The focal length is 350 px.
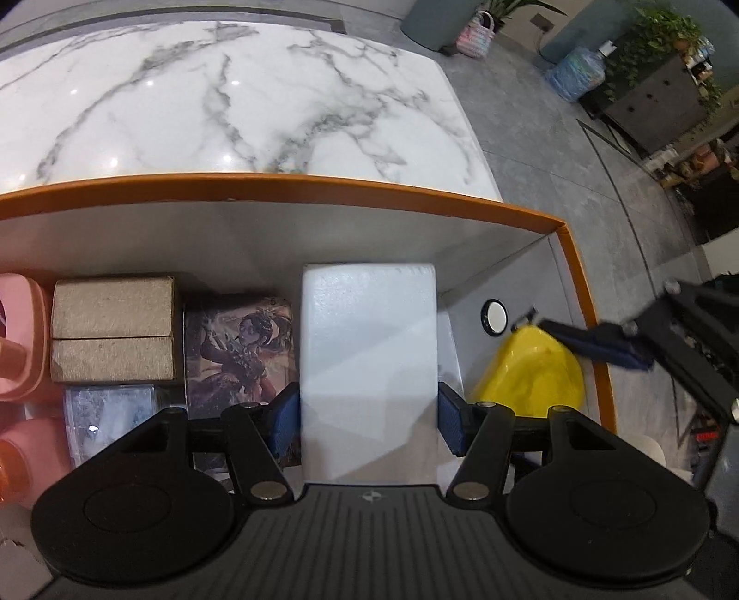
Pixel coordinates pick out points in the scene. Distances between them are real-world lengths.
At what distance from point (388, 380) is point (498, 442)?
6.0 centimetres

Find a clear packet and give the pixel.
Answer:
[109,413]

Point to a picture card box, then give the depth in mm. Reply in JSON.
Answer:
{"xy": [240, 351], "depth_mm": 153}

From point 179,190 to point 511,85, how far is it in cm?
185.4

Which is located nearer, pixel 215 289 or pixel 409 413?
pixel 409 413

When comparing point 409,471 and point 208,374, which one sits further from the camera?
point 208,374

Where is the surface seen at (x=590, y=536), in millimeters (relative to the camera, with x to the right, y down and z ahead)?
(38, 39, 40)

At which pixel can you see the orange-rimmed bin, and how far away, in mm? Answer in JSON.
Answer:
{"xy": [324, 183], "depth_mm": 93}

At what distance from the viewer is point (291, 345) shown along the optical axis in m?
0.165

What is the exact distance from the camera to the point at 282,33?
27.2 centimetres

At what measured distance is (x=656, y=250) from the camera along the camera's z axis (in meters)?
1.618

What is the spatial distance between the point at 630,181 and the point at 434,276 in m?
2.555

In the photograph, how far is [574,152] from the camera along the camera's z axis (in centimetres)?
141.0

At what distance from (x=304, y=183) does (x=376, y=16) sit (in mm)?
1605

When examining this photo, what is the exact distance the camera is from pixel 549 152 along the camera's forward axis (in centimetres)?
126.3

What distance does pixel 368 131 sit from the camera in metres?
0.267

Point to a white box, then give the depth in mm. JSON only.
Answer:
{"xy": [368, 351], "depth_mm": 136}

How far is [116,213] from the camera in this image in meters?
0.078

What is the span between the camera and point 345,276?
0.145m

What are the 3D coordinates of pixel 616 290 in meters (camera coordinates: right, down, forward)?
(1.034, -0.074, 1.175)

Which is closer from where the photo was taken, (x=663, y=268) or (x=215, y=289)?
(x=215, y=289)
